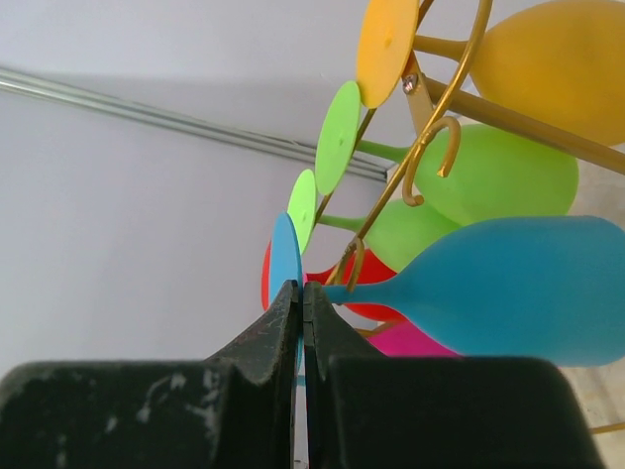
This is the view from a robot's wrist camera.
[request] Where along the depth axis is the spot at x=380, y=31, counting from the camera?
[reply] 8.5 inches
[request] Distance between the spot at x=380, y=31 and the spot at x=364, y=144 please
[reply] 2.7 inches
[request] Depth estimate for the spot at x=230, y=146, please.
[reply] 36.1 inches
